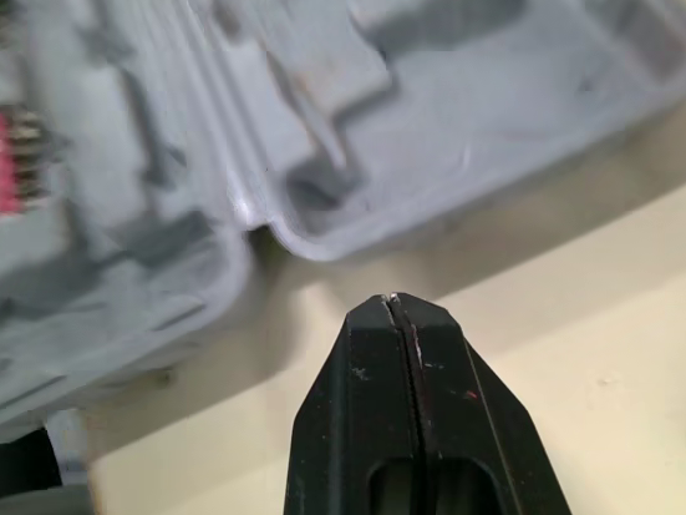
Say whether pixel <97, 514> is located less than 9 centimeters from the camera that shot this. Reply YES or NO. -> NO
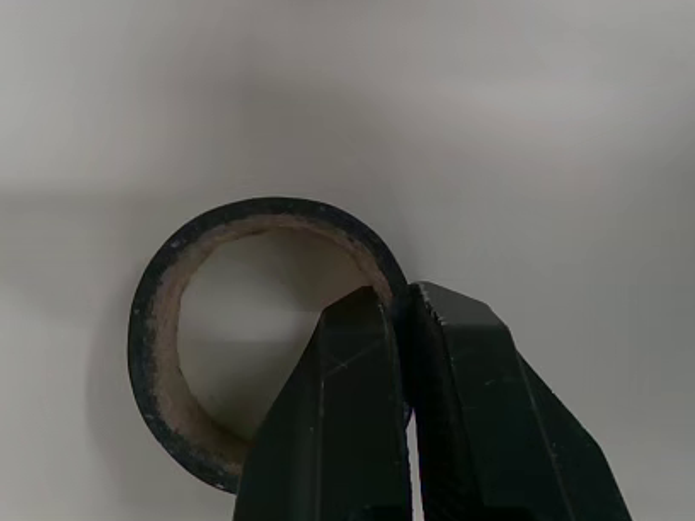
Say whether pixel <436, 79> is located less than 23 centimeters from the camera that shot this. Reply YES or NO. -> YES
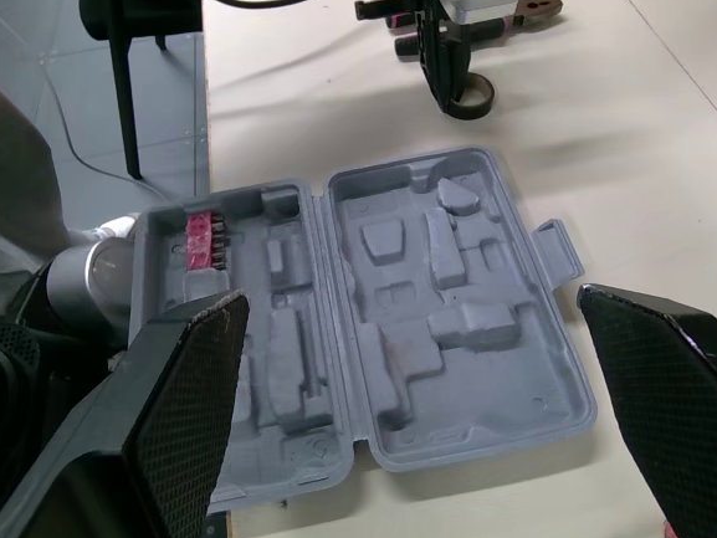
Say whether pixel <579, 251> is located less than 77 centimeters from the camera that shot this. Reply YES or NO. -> YES
